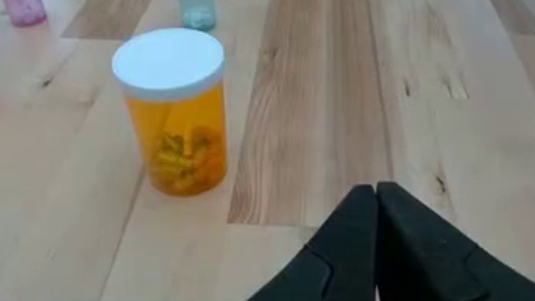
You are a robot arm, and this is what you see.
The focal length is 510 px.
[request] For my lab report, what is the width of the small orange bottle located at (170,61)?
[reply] A gripper closing on the small orange bottle located at (170,61) needs an opening of about 3.8cm.
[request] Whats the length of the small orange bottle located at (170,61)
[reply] The true length of the small orange bottle located at (170,61), not its pixel size, is 7.5cm.
